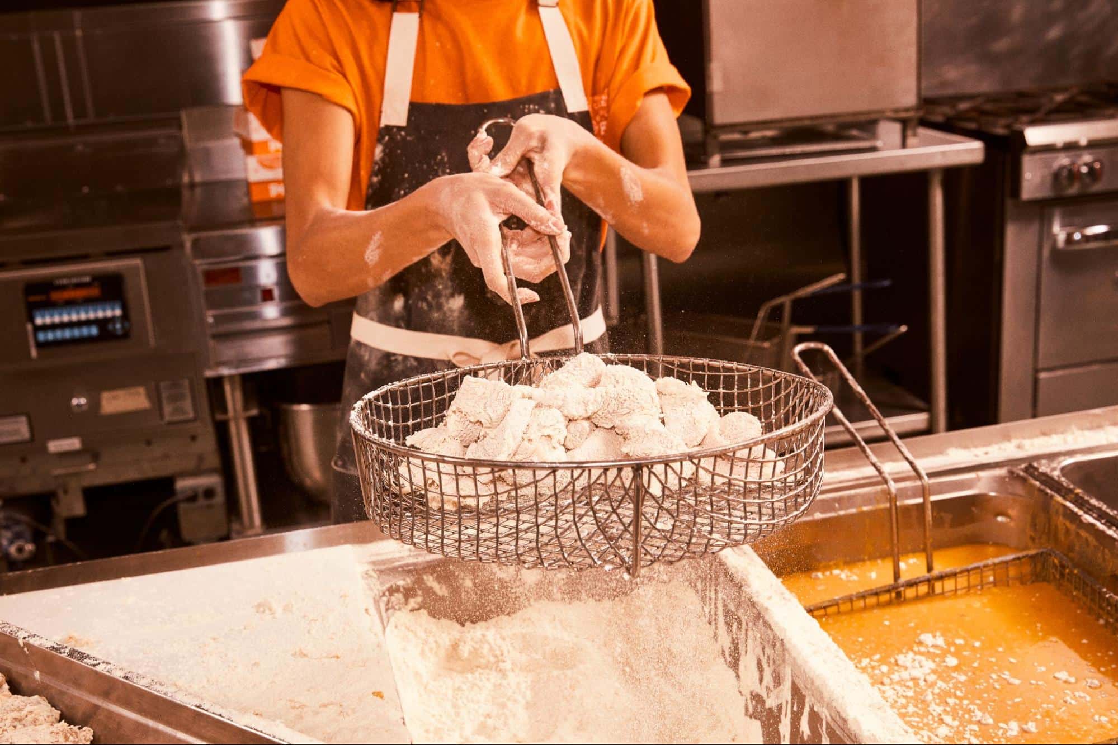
Question: Q: distance between the metal prep table located at [851, 172] and the metal mesh basket located at [593, 489], in m? Return JSON.
Answer: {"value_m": 1.32}

Question: Q: distance between point [968, 277] and point [200, 640], in m? Return JSON.
Answer: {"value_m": 1.62}

Question: Q: distance between point [638, 50] and point [673, 206], in m? Return JSON.
Answer: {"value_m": 0.16}

Question: I'd like the distance from the camera to the metal prep table located at [851, 172]. In m, please. Return JSON.
Answer: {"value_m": 2.42}

Question: I'd like to know which is nearer the camera: the metal mesh basket located at [593, 489] or point [673, 206]. Return JSON.
Answer: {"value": "metal mesh basket located at [593, 489]"}

Question: Would you say point [200, 640] lies more than 2.6 metres from where the camera is? Return JSON.
Answer: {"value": false}

